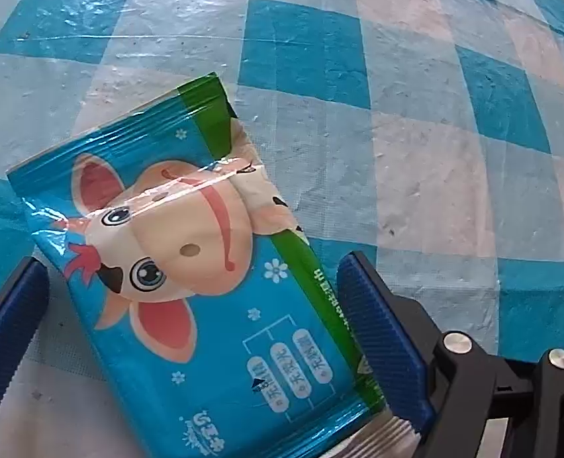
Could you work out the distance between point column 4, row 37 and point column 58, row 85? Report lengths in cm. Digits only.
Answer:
4.4
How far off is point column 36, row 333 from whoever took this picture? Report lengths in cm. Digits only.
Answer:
10.3
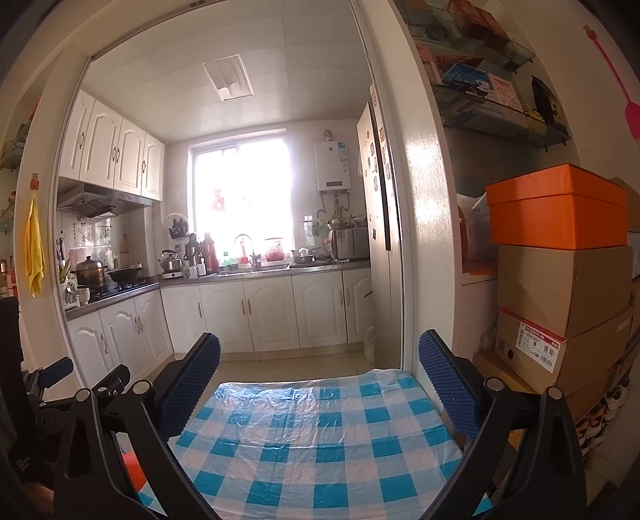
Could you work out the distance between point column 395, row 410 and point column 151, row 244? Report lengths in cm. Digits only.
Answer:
259.2
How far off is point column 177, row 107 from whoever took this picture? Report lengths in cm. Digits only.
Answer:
155.1
